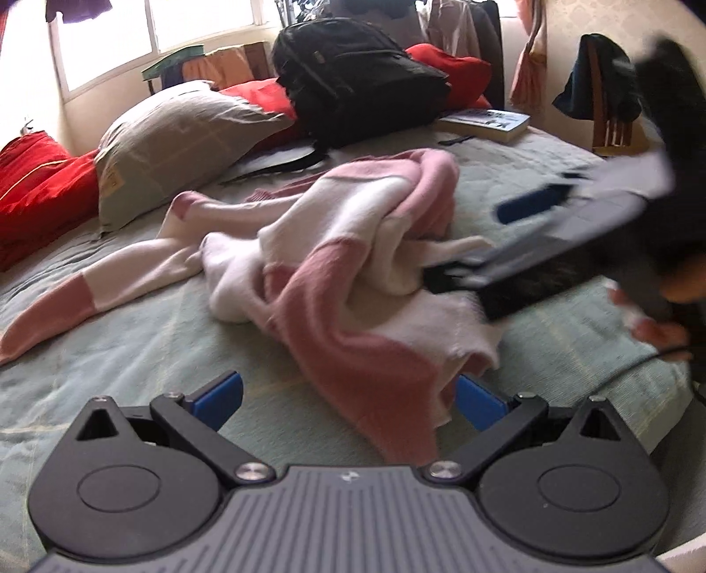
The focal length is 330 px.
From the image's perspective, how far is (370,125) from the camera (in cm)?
61.8

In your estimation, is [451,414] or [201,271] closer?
[451,414]

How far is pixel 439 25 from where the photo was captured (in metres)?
1.426

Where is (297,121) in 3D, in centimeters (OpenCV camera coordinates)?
(-11.4, -38.6, 64.4)

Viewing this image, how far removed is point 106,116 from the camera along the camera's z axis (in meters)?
1.589

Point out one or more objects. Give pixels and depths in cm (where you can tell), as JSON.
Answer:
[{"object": "bed", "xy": [133, 353], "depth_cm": 25.9}, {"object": "crumpled pink-and-white sweater", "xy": [353, 282]}]

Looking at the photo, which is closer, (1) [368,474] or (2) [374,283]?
(1) [368,474]

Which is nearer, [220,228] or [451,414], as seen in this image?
[451,414]

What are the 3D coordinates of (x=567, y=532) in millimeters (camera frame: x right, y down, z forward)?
(37, 41, 36)

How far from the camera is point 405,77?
1.799ft

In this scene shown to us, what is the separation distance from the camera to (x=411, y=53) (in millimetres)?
801

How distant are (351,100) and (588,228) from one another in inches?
21.89

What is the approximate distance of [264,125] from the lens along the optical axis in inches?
23.25

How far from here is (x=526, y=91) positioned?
62.71 inches

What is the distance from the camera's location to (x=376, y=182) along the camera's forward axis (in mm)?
255

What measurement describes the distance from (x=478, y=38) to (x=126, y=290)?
2.136 meters

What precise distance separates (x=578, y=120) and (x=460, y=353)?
1.913 metres

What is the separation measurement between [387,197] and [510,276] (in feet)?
0.468
